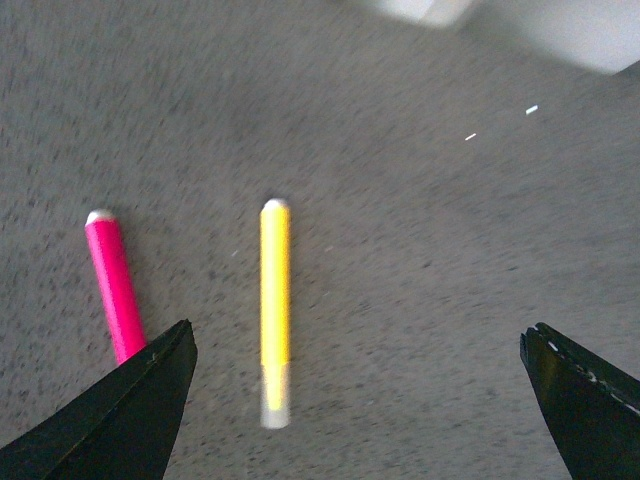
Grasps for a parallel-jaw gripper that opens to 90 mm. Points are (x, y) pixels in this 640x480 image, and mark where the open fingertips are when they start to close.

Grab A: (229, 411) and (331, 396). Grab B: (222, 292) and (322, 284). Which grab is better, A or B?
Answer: B

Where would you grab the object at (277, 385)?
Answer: [[243, 300], [303, 299]]

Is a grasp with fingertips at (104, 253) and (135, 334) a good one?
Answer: No

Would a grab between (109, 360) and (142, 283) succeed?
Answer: No

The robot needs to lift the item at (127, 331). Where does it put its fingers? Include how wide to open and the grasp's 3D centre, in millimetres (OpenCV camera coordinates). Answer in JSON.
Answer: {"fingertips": [[81, 292], [151, 274]], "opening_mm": 38, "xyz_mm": [-115, 22, 224]}

